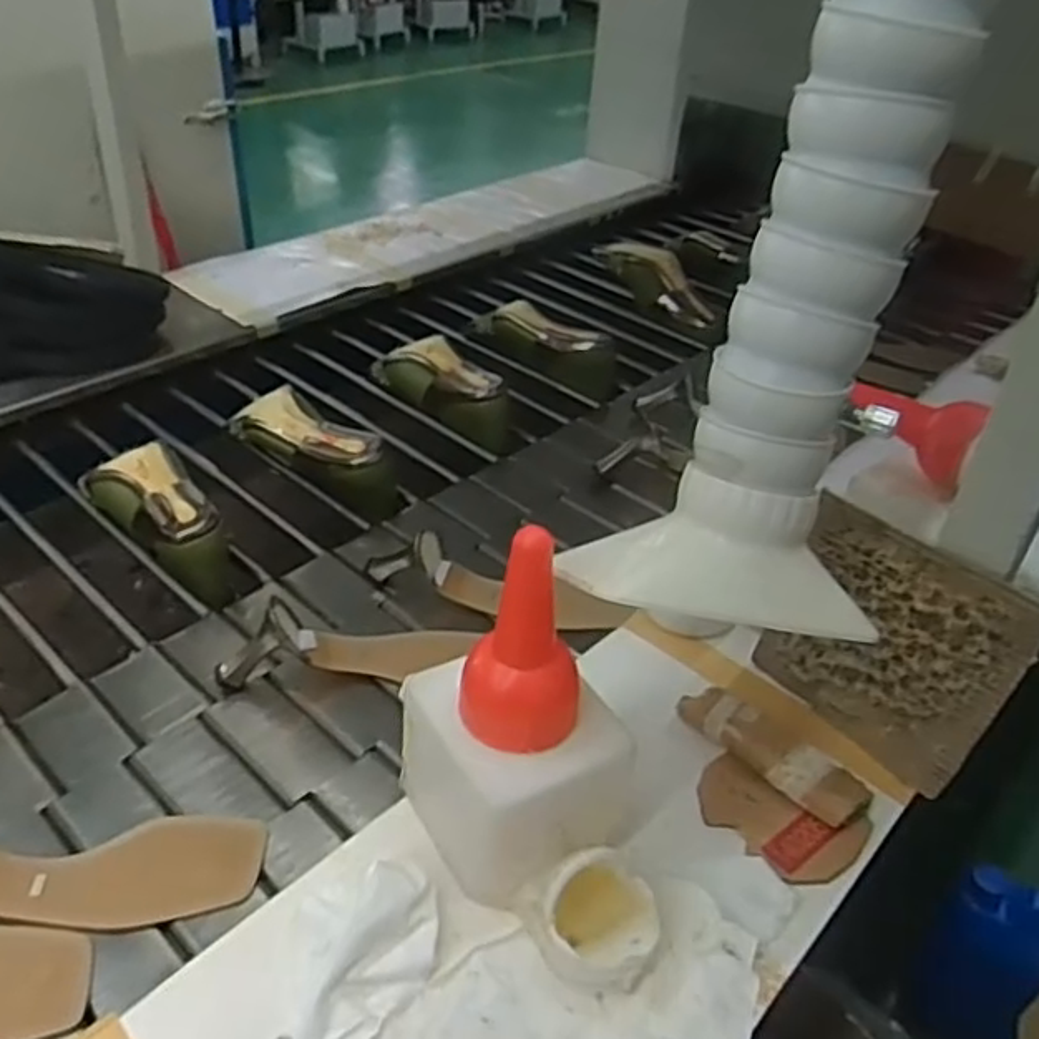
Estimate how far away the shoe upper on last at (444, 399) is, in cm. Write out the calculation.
Edge pixels: (376, 361), (510, 447)
True span ≈ 18.9 cm
Span in the image = √((510 − 376)² + (447 − 361)²) = 159 px
Focal length ≈ 920 px
Depth = focal length × true span / span in the image = 920 × 18.9 / 159 = 109.4 cm
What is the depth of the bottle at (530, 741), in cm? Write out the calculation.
Edge pixels: (511, 548), (620, 832)
True span ≈ 18.1 cm
Span in the image = √((620 − 511)² + (832 − 548)²) = 304 px
Depth = focal length × true span / span in the image = 920 × 18.1 / 304 = 54.8 cm
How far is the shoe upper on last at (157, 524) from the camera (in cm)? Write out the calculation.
Edge pixels: (98, 465), (232, 599)
True span ≈ 18.2 cm
Span in the image = √((232 − 98)² + (599 − 465)²) = 190 px
Depth = focal length × true span / span in the image = 920 × 18.2 / 190 = 88.1 cm
